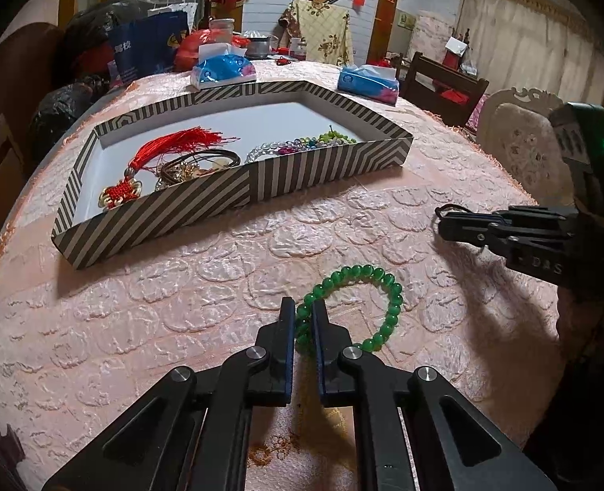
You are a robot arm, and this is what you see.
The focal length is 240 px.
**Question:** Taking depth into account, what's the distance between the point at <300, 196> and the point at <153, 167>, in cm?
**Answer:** 15.1 centimetres or so.

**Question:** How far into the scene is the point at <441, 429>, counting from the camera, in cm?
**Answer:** Maybe 4.1 centimetres.

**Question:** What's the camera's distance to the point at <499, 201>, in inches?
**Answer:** Roughly 9.6 inches from the viewpoint.

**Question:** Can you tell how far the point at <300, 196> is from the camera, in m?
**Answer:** Somewhere near 0.189 metres.

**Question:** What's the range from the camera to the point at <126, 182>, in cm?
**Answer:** Estimated at 17.3 centimetres.

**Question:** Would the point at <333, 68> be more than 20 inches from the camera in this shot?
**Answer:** Yes.

